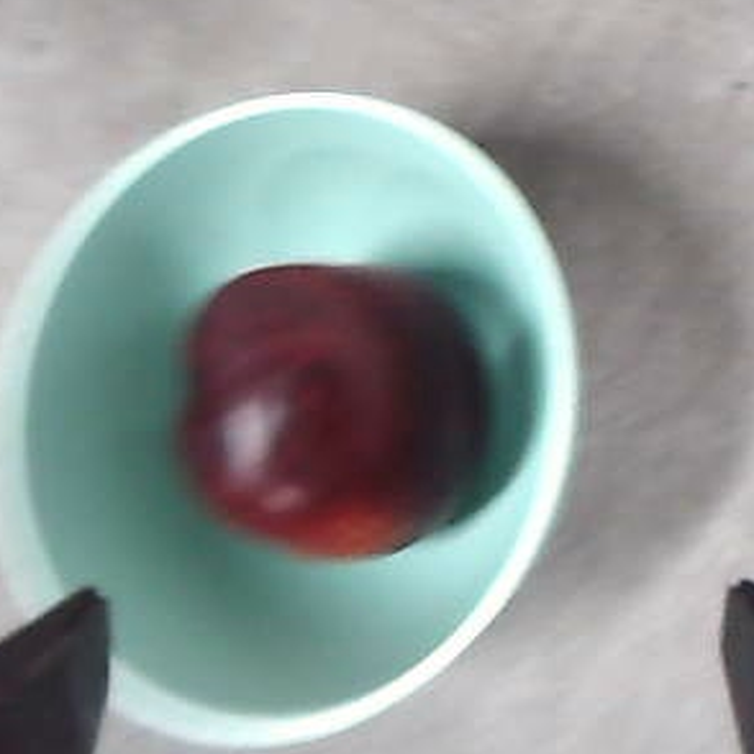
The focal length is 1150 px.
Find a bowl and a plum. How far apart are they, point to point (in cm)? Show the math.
Bowl: at (83, 503), depth ≈ 25.6 cm
Plum: at (332, 409), depth ≈ 21.1 cm
Gap in the image plane ≈ 6.3 cm
Depth gap = 25.6 − 21.1 = 4.5 cm
Total distance = √(gap in the image plane² + depth gap²) = √(6.3² + 4.5²) = 7.7 cm
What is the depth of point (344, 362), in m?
0.214
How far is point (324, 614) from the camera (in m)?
0.245
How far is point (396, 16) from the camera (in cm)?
28.5
